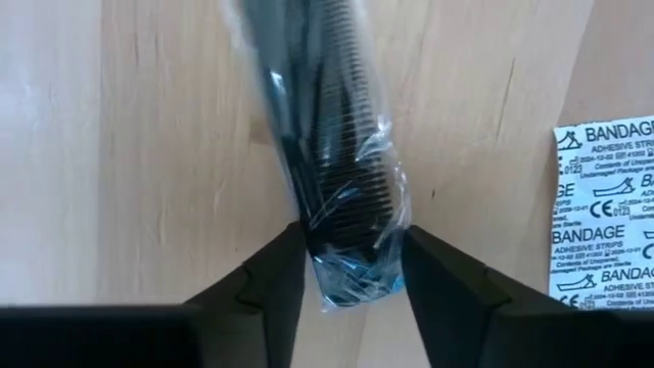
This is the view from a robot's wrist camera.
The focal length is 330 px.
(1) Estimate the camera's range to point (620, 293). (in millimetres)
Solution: 113
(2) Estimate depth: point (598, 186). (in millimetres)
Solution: 105
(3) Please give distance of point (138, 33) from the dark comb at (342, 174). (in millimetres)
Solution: 72
